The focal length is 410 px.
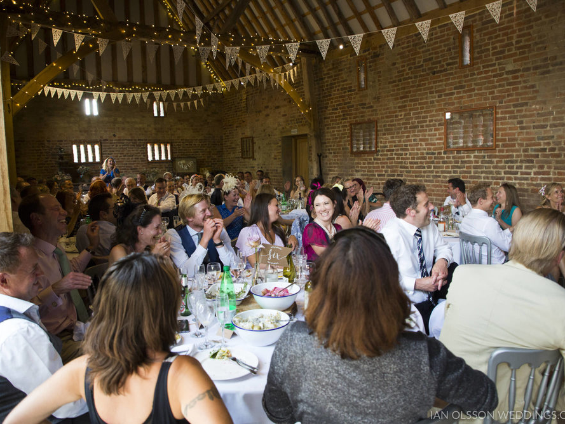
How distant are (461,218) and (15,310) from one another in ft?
16.7

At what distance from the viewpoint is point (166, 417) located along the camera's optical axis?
1.11 metres

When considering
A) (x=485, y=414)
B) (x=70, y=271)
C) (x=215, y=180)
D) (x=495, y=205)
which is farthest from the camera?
(x=215, y=180)

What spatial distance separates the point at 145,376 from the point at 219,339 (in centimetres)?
81

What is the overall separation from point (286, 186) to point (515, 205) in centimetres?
526

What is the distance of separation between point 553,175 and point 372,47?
4.58m

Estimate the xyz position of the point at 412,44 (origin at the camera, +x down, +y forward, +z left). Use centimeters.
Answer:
(-332, 814, -259)

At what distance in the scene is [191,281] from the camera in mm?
2290

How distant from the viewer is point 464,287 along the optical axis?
5.60 ft

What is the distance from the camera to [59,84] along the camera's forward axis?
13286mm

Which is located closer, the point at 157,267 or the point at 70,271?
the point at 157,267

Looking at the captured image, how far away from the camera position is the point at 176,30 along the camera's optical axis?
27.5 feet

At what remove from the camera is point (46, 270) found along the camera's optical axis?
2.52 meters

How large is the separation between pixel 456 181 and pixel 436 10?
3696 millimetres

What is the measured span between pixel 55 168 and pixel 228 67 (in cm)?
704

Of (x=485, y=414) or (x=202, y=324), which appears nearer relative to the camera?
(x=485, y=414)

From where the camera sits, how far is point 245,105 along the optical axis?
47.7 ft

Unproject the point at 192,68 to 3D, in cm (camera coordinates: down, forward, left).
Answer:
(-558, 1570, 349)

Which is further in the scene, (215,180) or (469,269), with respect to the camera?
(215,180)

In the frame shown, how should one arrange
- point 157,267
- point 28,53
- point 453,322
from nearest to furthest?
point 157,267 → point 453,322 → point 28,53

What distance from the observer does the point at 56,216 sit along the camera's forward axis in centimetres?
267

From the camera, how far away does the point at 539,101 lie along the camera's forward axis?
6.46 metres

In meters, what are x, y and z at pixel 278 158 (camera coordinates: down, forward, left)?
(-1.67, 12.73, 0.12)
